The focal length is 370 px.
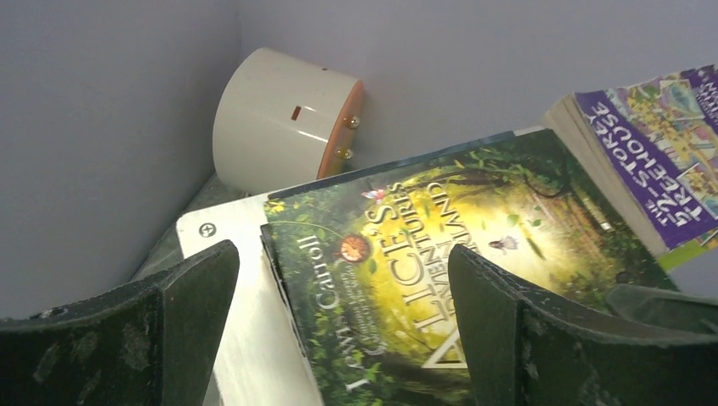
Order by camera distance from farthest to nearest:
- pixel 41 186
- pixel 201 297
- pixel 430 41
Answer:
pixel 430 41 > pixel 41 186 > pixel 201 297

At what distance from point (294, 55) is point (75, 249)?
445mm

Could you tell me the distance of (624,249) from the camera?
227 mm

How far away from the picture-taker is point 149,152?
52.7cm

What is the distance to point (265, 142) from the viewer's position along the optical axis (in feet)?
1.70

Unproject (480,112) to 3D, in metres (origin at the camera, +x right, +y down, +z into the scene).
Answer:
(0.203, -0.153, 0.604)

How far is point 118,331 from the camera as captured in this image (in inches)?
2.91

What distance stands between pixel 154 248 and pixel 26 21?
38.9cm

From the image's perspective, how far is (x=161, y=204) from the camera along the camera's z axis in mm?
604

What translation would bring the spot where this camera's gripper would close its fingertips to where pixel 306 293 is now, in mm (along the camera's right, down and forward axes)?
(-21, 29, 44)

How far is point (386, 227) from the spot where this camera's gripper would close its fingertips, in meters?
0.07

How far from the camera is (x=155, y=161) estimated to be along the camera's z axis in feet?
1.79

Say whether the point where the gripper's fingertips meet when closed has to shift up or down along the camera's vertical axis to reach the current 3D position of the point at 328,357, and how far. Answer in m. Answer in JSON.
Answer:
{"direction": "down", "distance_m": 0.057}

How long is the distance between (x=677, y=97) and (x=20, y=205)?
0.63 metres

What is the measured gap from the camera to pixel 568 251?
221 millimetres

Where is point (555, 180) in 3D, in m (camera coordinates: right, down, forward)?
(0.134, -0.017, 0.246)

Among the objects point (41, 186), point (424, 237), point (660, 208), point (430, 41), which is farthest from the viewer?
point (430, 41)

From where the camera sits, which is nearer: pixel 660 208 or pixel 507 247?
pixel 507 247

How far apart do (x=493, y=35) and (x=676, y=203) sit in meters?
0.34

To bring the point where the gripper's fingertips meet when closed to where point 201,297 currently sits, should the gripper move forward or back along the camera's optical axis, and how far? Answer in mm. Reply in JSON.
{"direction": "back", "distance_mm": 37}

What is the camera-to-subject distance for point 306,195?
0.728 feet

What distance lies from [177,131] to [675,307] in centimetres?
61.6

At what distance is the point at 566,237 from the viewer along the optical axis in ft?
0.74

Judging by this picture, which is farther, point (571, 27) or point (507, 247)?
point (571, 27)

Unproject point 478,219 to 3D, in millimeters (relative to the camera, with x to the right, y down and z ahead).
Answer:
(74, 9, 225)

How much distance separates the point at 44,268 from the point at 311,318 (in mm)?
412
